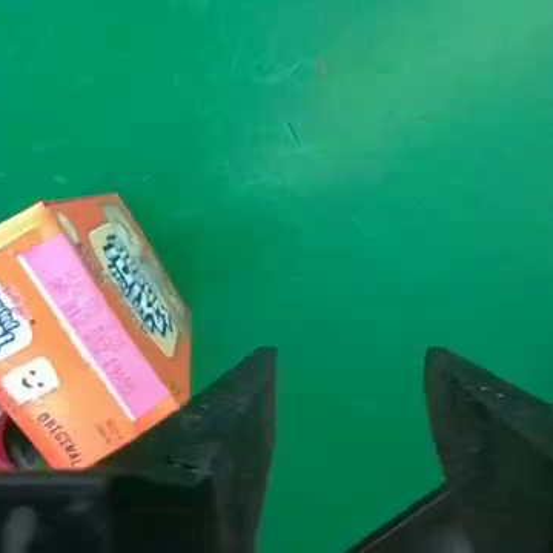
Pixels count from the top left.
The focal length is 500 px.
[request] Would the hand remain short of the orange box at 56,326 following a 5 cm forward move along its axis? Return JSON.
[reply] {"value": false}
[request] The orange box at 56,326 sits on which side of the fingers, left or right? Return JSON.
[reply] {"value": "left"}
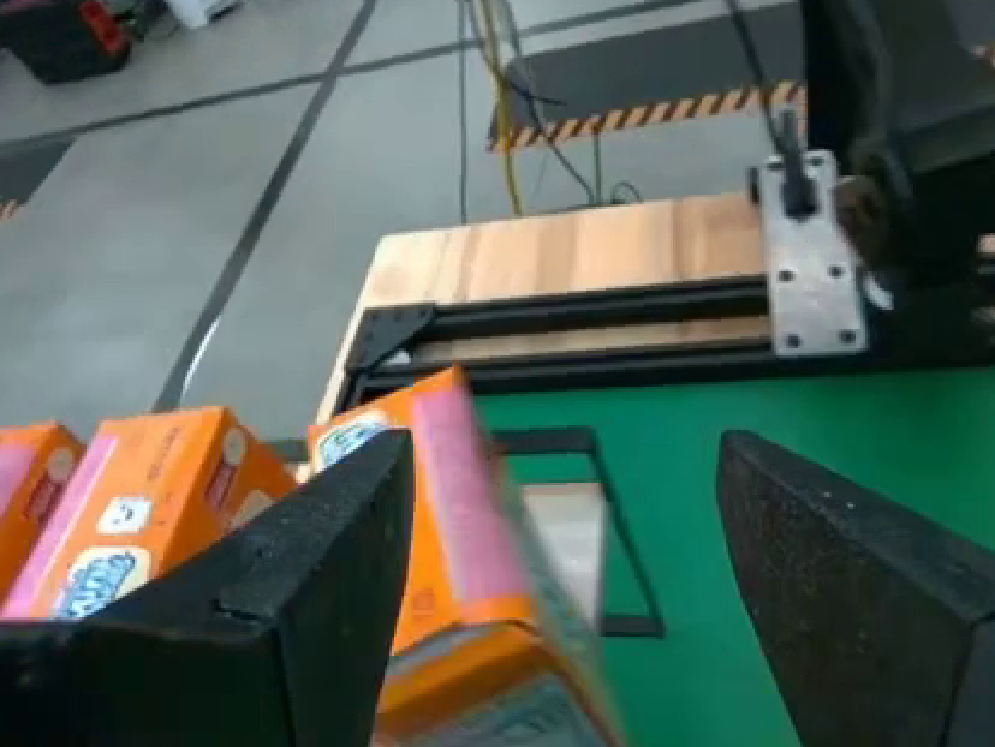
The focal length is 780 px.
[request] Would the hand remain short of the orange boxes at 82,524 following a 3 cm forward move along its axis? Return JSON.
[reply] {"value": true}
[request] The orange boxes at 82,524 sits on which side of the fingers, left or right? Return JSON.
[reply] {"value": "left"}
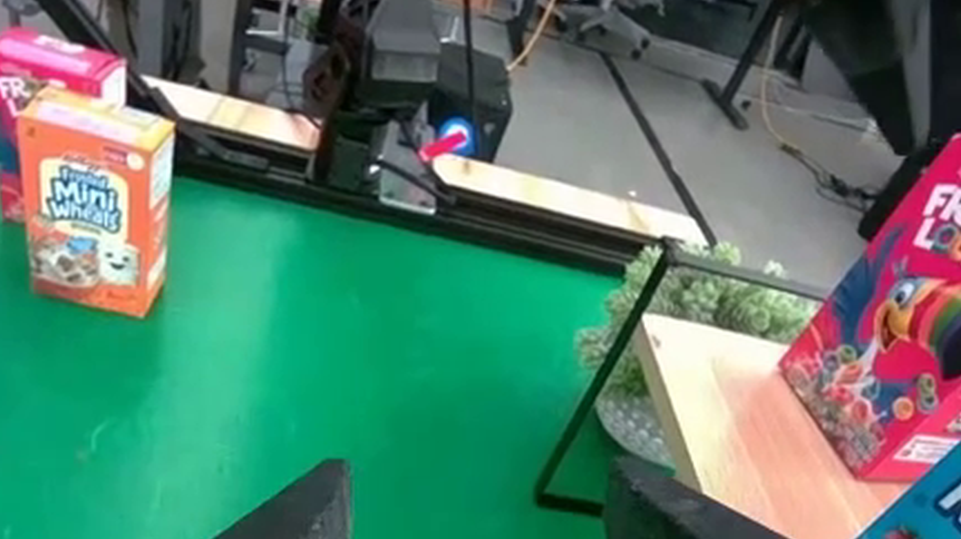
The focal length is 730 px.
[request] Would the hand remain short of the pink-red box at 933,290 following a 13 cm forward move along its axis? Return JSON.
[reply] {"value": true}
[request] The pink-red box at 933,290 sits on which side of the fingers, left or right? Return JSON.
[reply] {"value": "right"}
